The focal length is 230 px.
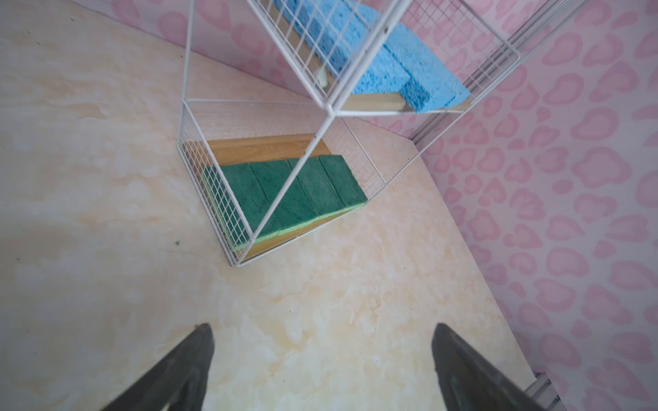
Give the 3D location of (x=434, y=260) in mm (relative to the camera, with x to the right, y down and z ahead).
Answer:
(272, 124, 549)

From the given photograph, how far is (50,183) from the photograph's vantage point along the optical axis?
24.6 centimetres

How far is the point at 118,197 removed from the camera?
0.896 ft

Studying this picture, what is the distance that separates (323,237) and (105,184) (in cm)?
30.2

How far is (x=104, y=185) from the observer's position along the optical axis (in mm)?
272

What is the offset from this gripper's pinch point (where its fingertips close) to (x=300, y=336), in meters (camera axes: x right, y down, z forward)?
(-0.026, 0.110, 0.208)

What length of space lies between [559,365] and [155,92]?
1002mm

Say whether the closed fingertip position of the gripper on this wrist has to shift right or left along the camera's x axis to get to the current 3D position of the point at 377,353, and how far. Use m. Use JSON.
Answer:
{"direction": "right", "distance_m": 0.088}

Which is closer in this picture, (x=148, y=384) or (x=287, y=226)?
(x=148, y=384)

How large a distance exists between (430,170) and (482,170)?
17.1 centimetres

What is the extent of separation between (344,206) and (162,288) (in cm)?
28.9

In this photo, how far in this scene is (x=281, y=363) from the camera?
275 millimetres

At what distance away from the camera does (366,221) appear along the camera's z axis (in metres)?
0.489

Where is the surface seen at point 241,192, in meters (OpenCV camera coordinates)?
(-0.111, -0.017, 0.323)

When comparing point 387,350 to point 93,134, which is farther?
point 387,350

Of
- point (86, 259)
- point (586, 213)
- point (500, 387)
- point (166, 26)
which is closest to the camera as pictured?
point (500, 387)

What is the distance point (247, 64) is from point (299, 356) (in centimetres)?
57.5

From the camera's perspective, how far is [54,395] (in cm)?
18.1

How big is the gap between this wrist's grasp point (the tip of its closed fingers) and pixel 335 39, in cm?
15.2

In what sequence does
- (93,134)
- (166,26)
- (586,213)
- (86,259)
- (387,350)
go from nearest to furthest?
(86,259) → (93,134) → (387,350) → (166,26) → (586,213)

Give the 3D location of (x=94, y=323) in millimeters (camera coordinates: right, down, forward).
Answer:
(-209, 102, 212)

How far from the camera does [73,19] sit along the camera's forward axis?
0.364 m

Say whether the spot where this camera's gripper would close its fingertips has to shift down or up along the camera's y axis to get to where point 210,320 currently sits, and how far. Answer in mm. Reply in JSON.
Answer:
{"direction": "down", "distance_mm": 71}

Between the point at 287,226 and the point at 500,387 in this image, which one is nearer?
the point at 500,387

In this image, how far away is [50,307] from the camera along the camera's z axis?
8.02 inches

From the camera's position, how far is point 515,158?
0.646m

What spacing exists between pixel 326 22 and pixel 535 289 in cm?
77.3
